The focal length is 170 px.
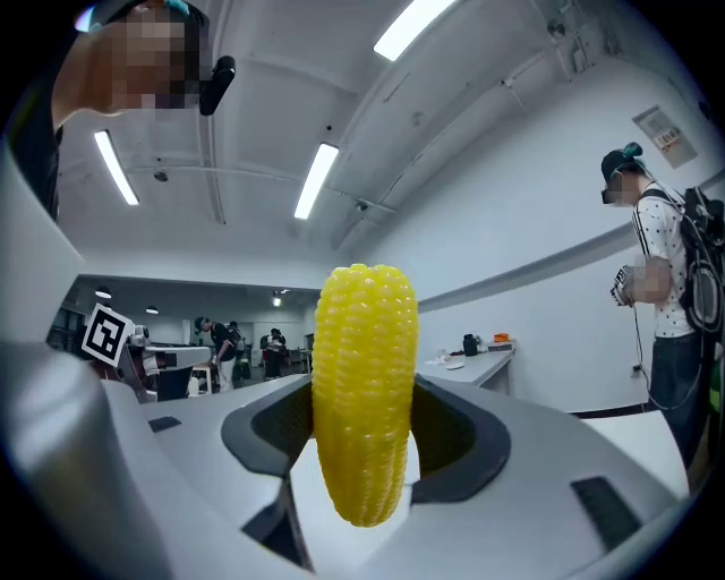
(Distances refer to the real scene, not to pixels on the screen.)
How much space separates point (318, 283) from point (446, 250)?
258.6 centimetres

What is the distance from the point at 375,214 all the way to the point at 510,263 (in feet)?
7.332

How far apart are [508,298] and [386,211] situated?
7.457ft

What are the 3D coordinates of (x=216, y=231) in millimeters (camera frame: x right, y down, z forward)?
(-2912, -1154, 2698)

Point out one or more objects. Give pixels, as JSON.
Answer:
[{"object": "yellow corn cob", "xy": [364, 391]}]

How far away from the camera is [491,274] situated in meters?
1.489

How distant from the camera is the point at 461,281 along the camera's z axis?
1779 mm

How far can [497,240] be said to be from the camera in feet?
4.645

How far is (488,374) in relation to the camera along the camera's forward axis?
919 millimetres

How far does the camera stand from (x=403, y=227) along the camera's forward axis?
2.589 metres

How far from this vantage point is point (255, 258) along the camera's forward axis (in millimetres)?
3025

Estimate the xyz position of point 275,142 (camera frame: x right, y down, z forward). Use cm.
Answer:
(-113.9, -192.0, 167.1)

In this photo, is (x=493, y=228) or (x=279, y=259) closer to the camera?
(x=493, y=228)

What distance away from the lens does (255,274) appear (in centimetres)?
297.8

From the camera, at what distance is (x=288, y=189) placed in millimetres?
2428

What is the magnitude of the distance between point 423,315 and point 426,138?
2315mm

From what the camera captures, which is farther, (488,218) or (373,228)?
(373,228)

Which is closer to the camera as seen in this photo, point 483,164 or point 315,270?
point 483,164
